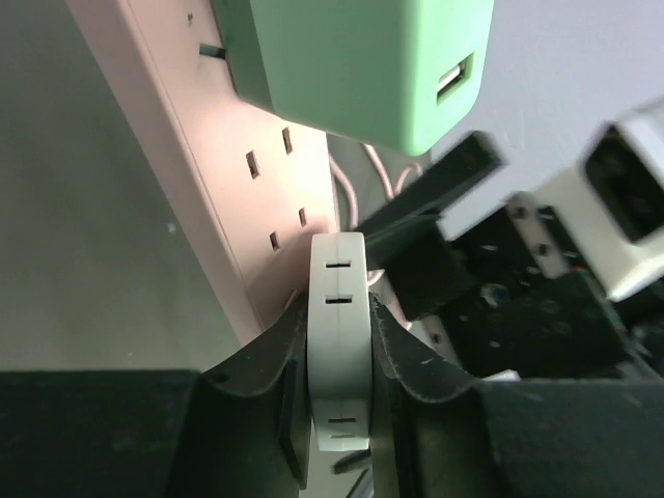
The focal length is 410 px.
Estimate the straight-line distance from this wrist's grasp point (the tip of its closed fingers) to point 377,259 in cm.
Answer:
7.7

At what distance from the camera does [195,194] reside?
0.10 meters

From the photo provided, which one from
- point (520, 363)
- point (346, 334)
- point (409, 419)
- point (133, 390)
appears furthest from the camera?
point (520, 363)

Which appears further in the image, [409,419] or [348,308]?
[348,308]

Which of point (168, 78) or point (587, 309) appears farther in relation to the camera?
point (587, 309)

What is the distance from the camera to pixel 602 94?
579 mm

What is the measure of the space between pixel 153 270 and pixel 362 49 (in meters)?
0.19

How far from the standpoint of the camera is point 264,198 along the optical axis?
0.371ft

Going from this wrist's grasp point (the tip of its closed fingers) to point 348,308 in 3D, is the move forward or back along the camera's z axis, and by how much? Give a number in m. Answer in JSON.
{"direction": "back", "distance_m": 0.037}

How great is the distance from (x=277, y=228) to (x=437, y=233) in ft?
0.39

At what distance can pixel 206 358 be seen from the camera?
250 mm

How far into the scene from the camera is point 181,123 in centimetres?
9.0

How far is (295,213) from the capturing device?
0.12 m

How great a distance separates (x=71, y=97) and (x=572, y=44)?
0.66 m

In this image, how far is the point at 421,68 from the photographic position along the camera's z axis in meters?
0.07

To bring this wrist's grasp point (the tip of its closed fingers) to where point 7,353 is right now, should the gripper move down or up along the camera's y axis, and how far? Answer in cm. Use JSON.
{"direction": "down", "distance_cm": 2.2}

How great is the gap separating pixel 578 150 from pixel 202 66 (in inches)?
26.06

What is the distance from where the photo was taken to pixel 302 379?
0.10 metres

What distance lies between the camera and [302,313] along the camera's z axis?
12.1 cm

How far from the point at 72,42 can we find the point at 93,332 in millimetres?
133

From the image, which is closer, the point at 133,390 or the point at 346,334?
the point at 133,390

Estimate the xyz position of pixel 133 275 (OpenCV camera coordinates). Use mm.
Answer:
(-105, 13, 207)

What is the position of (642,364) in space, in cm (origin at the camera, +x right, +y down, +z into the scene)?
(11.8, 4.4, 15.5)

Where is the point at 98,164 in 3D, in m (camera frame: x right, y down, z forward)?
(-0.113, -0.040, 0.190)

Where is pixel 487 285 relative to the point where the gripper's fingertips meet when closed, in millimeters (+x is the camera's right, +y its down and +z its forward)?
(75, -1, 57)

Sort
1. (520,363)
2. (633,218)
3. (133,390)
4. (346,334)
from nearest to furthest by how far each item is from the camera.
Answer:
(133,390)
(346,334)
(633,218)
(520,363)

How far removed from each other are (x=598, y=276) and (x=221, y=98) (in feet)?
0.55
